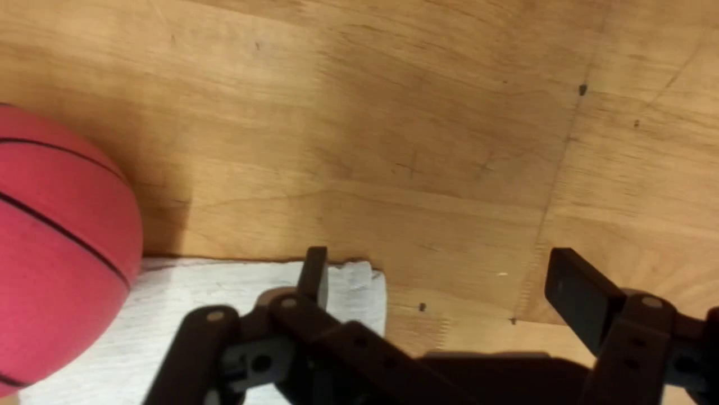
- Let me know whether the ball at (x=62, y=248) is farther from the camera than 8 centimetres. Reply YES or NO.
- YES.
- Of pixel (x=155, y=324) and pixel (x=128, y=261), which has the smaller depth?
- Pixel (x=128, y=261).
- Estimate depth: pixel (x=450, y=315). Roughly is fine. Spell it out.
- Twenty-seven centimetres.
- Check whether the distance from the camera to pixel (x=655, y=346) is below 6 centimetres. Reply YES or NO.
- NO.
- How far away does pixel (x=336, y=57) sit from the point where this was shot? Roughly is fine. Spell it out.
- Twenty-two centimetres.
